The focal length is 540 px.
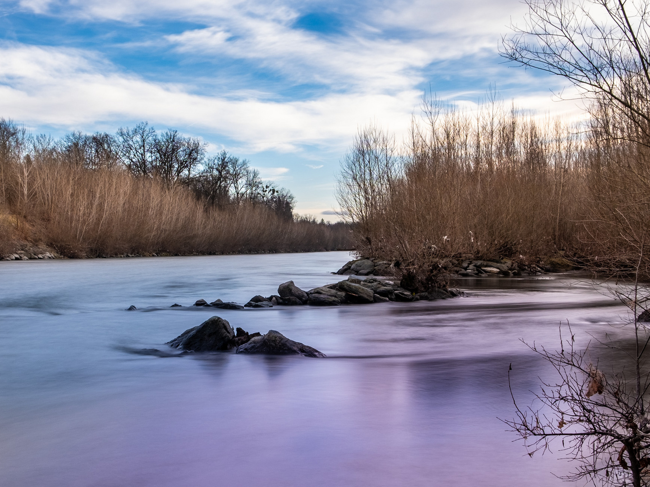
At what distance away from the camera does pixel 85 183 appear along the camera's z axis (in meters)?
40.1

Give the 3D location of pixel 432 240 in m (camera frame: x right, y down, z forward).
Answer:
(3.20, -0.10, 15.99)

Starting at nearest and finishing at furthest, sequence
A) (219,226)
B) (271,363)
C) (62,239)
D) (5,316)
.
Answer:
(271,363) → (5,316) → (62,239) → (219,226)

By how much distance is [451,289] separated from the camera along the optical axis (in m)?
15.3

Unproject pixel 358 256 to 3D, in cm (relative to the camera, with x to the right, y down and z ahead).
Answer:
(189, 73, 3058)

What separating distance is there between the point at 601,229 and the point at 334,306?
22.9ft

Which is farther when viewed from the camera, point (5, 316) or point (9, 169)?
point (9, 169)

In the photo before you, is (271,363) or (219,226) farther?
(219,226)

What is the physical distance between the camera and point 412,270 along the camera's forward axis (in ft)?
48.6

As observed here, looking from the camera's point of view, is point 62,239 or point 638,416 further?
point 62,239

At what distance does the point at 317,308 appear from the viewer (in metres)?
12.9

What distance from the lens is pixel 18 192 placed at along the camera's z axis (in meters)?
37.8

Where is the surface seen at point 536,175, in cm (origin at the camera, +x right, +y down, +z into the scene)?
(1071, -343, 2709)

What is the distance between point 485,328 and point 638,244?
4.18 metres

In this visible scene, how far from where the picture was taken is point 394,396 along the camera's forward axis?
219 inches

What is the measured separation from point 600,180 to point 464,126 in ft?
42.4

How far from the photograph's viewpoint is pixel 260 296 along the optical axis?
1364 centimetres

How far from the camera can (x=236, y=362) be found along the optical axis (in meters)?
7.19

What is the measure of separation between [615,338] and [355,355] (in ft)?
13.9

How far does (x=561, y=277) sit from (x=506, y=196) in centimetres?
421

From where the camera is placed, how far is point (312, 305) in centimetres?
1327

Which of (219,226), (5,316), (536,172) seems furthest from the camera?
(219,226)

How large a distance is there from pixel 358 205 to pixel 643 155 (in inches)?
824
